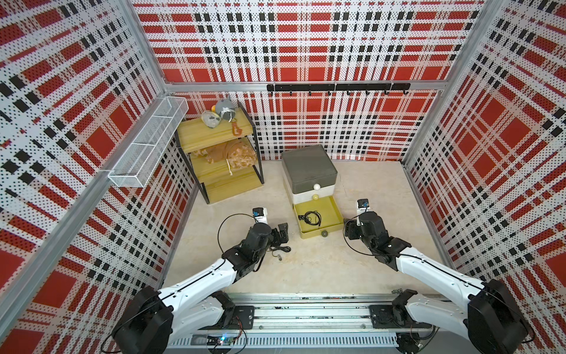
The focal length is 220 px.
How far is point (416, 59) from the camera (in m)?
0.855
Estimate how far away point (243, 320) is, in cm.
74.1
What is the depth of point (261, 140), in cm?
119.0
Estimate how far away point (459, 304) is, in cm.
45.6
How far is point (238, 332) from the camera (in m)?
0.721
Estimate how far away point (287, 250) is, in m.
0.908
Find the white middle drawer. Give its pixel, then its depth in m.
(328, 191), 0.969 m
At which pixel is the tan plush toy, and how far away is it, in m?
(240, 153), 0.900 m
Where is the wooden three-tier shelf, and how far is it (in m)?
(223, 161), 0.967 m
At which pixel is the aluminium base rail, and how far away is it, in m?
(292, 320), 0.747 m
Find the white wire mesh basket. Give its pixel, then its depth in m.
(135, 167), 0.701 m
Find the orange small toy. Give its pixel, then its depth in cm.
(237, 131), 87.2 cm
